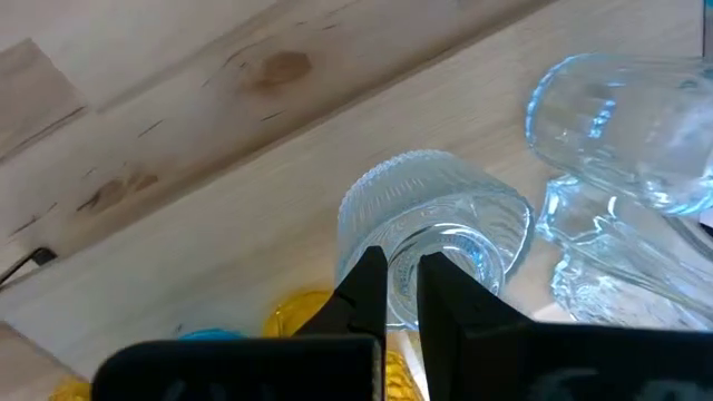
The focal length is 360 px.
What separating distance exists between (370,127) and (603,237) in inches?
6.34

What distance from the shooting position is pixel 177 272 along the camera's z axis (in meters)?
0.19

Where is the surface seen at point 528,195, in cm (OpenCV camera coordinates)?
(10.1, -0.4, 22.3)

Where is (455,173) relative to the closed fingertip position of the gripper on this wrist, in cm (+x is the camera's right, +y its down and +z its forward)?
(2.1, -2.8, 1.8)

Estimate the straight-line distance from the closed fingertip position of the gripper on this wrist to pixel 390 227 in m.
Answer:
0.01

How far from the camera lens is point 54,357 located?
0.20m

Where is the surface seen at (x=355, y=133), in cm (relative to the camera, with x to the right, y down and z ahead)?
(-0.4, -3.4, 18.3)

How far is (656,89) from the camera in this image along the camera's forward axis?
0.16 m

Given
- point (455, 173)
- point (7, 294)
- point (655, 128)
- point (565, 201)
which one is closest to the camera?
point (455, 173)

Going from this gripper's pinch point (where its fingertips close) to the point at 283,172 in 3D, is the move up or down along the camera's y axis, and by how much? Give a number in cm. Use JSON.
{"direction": "up", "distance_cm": 3.3}

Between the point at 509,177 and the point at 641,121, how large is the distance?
2.68 inches

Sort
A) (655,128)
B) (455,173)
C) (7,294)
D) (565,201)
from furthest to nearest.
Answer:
(565,201)
(7,294)
(655,128)
(455,173)

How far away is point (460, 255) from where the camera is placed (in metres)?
0.12

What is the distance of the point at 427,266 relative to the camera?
0.09 meters

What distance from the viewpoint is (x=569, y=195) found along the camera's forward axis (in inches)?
8.92

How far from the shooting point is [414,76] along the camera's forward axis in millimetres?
178

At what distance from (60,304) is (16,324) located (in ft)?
0.08

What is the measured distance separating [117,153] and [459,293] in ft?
0.69

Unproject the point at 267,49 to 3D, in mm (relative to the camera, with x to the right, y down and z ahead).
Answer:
(-52, -83, 199)

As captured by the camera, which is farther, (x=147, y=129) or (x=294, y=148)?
(x=147, y=129)

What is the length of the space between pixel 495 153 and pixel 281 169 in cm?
11.8

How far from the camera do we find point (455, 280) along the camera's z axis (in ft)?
0.27

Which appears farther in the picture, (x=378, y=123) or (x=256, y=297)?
(x=256, y=297)

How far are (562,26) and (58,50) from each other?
0.25 metres

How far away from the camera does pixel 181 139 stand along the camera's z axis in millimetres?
208

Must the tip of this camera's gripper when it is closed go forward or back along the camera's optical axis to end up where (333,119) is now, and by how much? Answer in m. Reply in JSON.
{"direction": "forward", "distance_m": 0.069}
